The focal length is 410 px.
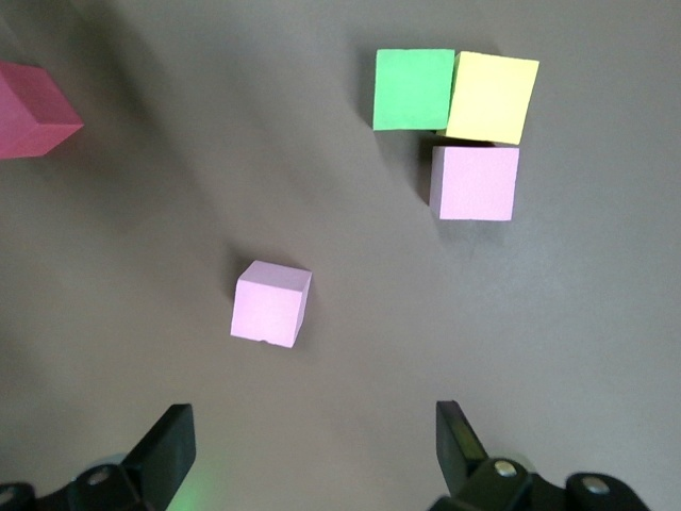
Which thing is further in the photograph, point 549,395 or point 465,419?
point 549,395

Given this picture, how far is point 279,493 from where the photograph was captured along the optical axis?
0.524 m

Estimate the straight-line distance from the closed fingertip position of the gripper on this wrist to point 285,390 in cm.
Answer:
33.3

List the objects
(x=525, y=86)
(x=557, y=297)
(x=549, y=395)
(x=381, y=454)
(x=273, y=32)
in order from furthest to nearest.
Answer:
(x=381, y=454), (x=549, y=395), (x=557, y=297), (x=273, y=32), (x=525, y=86)

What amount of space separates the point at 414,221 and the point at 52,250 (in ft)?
1.283

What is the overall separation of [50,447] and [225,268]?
0.355 metres

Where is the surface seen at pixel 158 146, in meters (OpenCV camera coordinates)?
(-0.183, -0.110, 0.406)

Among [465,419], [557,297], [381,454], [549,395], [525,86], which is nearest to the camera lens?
[465,419]

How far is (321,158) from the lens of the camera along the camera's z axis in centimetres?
39.8

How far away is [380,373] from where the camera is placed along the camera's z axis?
463 mm

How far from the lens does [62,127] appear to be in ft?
1.245

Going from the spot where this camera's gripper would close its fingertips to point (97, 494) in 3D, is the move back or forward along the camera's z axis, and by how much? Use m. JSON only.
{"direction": "back", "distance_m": 0.068}

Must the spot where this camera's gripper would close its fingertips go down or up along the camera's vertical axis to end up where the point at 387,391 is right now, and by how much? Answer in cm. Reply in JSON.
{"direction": "down", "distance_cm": 9.3}

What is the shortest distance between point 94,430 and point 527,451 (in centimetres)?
53.2

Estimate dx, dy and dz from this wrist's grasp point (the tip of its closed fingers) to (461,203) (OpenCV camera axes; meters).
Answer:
(0.109, -0.104, 0.179)

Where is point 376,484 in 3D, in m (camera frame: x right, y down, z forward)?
(0.041, 0.284, 0.510)

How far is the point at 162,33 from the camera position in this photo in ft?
1.232

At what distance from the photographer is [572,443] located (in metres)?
0.474

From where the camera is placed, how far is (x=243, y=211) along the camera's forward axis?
16.52 inches

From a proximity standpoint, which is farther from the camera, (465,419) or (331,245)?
(331,245)

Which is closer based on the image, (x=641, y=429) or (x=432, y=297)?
(x=432, y=297)

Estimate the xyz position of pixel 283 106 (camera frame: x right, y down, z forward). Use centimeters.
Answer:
(-5.6, -14.1, 38.7)

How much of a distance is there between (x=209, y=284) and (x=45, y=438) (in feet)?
1.053

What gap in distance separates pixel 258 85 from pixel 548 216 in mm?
305

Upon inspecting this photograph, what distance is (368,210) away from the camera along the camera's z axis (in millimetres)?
410

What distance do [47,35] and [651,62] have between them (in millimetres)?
548

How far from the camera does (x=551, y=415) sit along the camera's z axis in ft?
1.525
